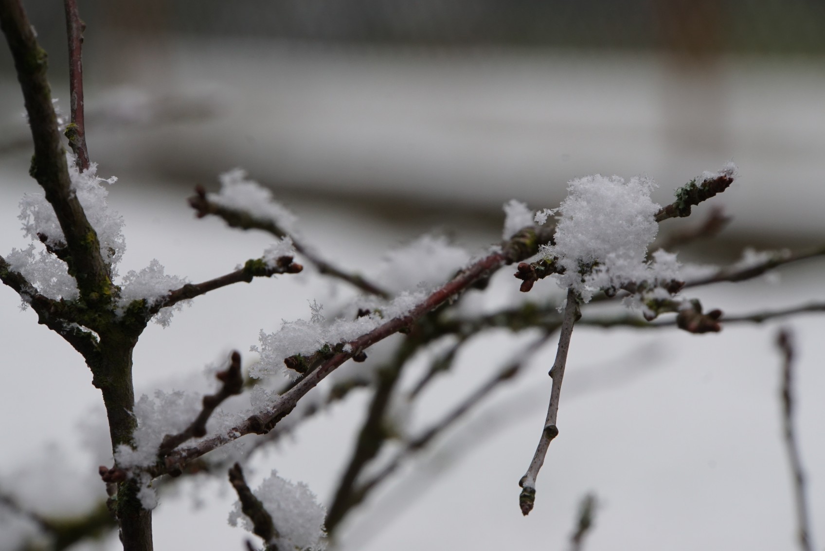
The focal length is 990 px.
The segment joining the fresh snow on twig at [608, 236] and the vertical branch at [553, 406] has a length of 6.8 cm.
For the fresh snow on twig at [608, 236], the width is 3.7 cm.
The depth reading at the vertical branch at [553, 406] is 28.7 cm.
